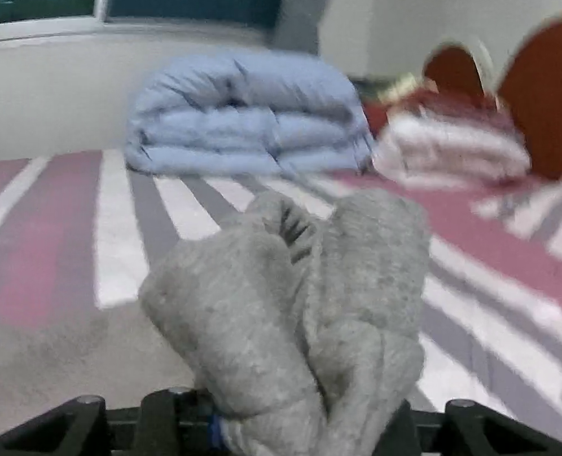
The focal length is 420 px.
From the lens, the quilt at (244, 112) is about 84 cm away.
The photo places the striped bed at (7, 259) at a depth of 37 cm.
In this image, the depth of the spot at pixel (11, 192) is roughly 63 cm.
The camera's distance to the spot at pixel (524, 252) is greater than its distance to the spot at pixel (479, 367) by 30 cm.
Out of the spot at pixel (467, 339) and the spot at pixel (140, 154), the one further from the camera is the spot at pixel (140, 154).
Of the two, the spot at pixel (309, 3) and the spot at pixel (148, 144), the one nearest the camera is the spot at pixel (148, 144).
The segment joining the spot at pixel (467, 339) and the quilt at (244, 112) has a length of 66 cm.
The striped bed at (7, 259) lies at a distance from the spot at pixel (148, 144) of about 45 cm.
